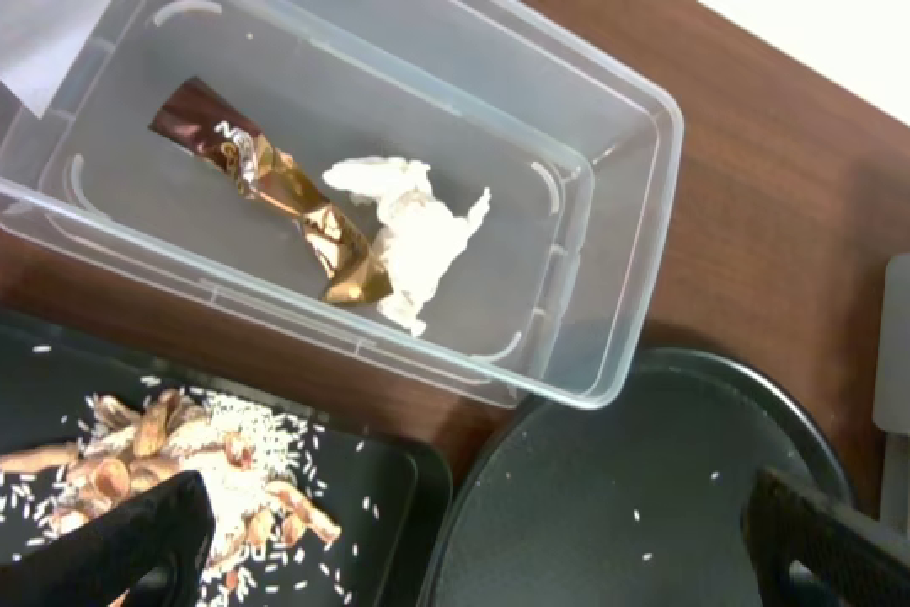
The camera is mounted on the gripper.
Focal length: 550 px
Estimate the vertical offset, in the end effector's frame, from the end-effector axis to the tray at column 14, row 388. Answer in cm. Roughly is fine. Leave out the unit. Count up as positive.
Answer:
-8
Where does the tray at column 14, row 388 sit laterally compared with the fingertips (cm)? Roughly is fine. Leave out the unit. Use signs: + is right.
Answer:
-23
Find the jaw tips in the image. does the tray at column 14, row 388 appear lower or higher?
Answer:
higher
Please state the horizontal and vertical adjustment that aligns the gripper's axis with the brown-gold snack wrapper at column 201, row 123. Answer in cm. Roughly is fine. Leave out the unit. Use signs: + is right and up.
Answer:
[-14, 3]
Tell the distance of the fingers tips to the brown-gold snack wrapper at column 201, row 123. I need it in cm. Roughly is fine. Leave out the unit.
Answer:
26
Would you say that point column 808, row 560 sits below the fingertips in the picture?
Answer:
yes
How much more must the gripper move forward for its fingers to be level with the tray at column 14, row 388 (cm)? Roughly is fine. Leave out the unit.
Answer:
15
